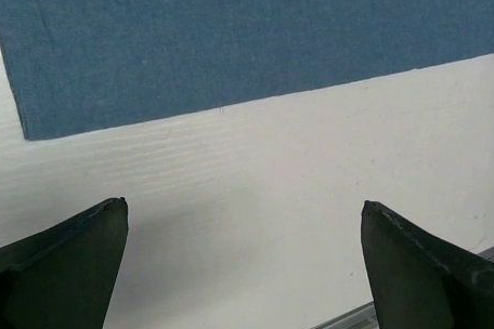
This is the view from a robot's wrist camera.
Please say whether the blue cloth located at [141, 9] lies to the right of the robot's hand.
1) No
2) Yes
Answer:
1
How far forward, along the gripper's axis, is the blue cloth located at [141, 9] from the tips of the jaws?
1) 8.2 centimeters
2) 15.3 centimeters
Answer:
2
